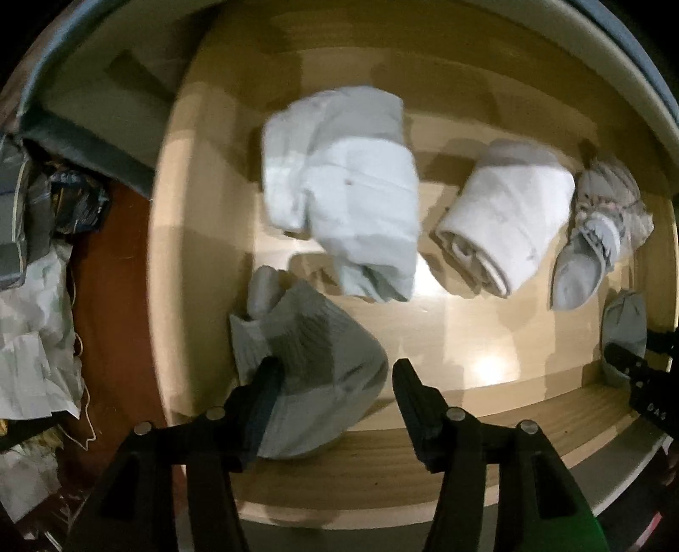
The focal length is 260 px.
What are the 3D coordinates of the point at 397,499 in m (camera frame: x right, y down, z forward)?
(0.028, 0.093, 0.087)

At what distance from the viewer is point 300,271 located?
5.82 inches

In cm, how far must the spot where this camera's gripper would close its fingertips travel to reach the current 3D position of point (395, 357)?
4.2

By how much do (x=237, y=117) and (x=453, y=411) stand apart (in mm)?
169

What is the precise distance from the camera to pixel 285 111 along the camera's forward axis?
0.112 meters

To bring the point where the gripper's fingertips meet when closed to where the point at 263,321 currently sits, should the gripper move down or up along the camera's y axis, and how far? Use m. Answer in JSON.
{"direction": "up", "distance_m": 0.021}

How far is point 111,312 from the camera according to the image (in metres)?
0.490

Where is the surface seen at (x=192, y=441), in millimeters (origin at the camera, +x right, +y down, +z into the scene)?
(-43, 45, 60)

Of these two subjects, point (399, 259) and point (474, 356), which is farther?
point (474, 356)

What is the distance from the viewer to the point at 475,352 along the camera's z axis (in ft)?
0.492

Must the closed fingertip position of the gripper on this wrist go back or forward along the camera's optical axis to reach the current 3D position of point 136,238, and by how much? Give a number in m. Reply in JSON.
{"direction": "forward", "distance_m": 0.347}

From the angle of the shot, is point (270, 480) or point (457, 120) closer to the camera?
point (270, 480)

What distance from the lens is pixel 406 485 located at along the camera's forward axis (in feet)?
0.317

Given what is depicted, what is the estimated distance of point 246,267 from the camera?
0.455ft

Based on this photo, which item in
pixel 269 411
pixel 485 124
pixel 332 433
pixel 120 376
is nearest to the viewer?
pixel 269 411

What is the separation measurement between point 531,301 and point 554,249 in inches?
1.88

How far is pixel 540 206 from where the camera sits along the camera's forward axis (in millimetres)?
96

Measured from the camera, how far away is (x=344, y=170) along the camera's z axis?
0.094m

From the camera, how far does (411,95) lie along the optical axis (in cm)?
14.0

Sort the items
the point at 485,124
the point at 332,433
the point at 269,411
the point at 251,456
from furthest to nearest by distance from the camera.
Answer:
the point at 485,124, the point at 332,433, the point at 269,411, the point at 251,456

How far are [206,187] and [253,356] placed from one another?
0.079m

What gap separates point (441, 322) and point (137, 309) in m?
0.629

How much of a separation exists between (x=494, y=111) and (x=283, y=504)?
28.0 cm

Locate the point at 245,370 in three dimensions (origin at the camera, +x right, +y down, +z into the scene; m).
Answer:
(-0.043, 0.037, 0.116)

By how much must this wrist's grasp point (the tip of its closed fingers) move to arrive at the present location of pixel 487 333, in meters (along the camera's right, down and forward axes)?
(0.100, -0.008, 0.019)

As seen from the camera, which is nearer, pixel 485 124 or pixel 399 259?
pixel 399 259

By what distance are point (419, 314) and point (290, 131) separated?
12.3cm
